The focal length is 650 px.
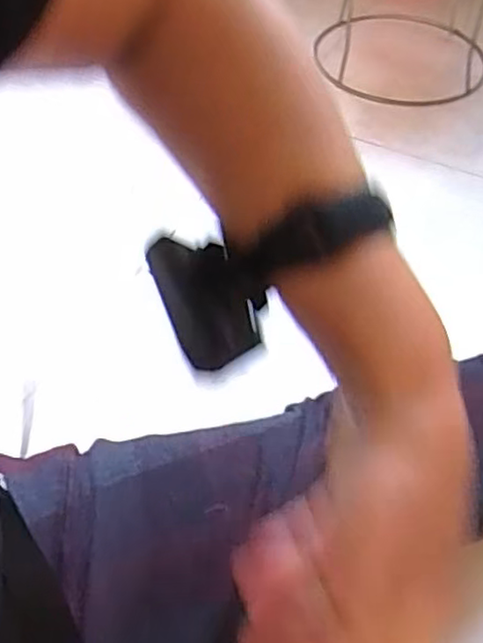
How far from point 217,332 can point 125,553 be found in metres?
0.181

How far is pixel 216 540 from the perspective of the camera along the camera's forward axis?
0.396m

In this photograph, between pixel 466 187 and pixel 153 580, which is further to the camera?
pixel 466 187

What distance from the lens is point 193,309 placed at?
0.908 ft

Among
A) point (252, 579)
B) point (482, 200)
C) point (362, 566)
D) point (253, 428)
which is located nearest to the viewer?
point (362, 566)

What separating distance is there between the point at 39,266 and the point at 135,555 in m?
0.265

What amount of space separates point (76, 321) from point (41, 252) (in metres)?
0.083

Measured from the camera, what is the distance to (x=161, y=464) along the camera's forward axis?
0.430 metres

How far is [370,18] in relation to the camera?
109.6 cm

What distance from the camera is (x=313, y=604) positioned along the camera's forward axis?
0.991ft

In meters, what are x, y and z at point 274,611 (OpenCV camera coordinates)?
(0.016, 0.126, 0.300)

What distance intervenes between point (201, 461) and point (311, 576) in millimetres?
136

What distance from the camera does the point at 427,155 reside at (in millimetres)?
849

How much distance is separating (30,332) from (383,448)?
16.43 inches

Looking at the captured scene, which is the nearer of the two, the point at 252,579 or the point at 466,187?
the point at 252,579

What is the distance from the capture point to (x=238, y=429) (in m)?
0.459

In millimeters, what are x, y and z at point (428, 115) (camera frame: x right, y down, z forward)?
(278, -305, 910)

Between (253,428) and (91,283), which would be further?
(91,283)

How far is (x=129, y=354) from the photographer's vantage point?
2.066 ft

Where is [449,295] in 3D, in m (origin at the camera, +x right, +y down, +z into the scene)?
(0.219, -0.028, 0.667)

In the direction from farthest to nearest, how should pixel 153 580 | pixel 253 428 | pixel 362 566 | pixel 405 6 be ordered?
1. pixel 405 6
2. pixel 253 428
3. pixel 153 580
4. pixel 362 566

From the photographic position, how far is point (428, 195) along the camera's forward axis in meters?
0.765

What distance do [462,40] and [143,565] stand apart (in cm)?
99.0
